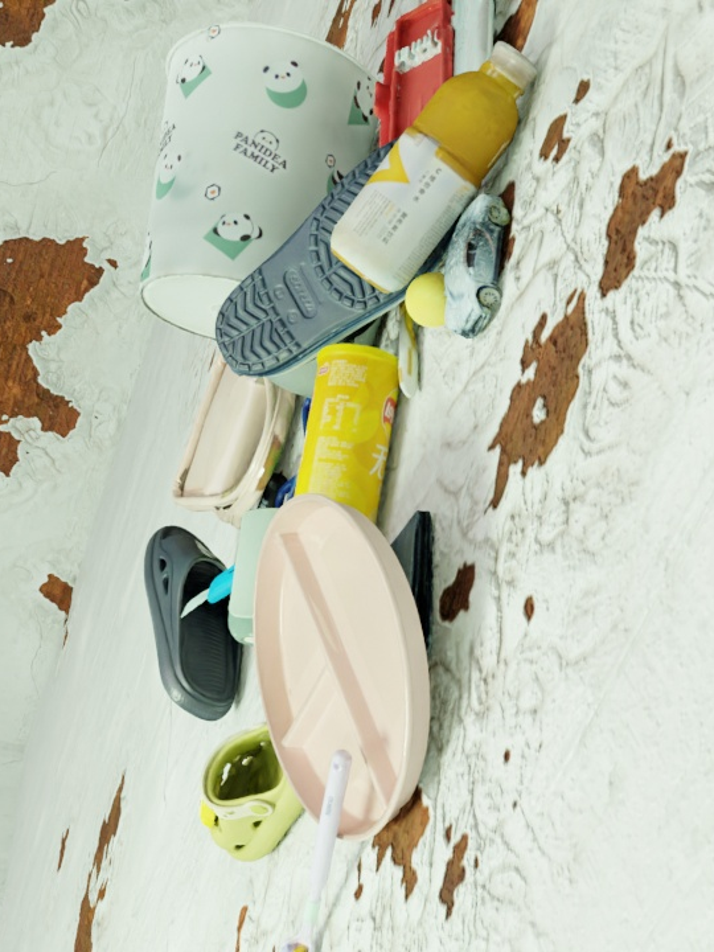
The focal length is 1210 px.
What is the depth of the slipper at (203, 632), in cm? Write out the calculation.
Edge pixels: (178, 527), (210, 721)
Physical size parallel to the image plane ≈ 21.0 cm
Size in the image = sqrt((210 - 178)^2 + (721 - 527)^2) = 197 px
Distance = focal length * physical size / size in the image = 1210 * 21.0 / 197 = 129.0 cm
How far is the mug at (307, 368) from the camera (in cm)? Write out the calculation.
Edge pixels: (274, 384), (381, 324)
Physical size parallel to the image plane ≈ 11.1 cm
Size in the image = sqrt((381 - 274)^2 + (384 - 324)^2) = 123 px
Distance = focal length * physical size / size in the image = 1210 * 11.1 / 123 = 109.2 cm
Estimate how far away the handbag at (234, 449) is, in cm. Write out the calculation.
Edge pixels: (257, 379), (209, 511)
Physical size parallel to the image plane ≈ 14.7 cm
Size in the image = sqrt((257 - 209)^2 + (511 - 379)^2) = 140 px
Distance = focal length * physical size / size in the image = 1210 * 14.7 / 140 = 127.0 cm
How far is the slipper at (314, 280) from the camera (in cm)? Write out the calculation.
Edge pixels: (397, 145), (215, 332)
Physical size parallel to the image plane ≈ 21.3 cm
Size in the image = sqrt((397 - 215)^2 + (332 - 145)^2) = 261 px
Distance = focal length * physical size / size in the image = 1210 * 21.3 / 261 = 98.7 cm
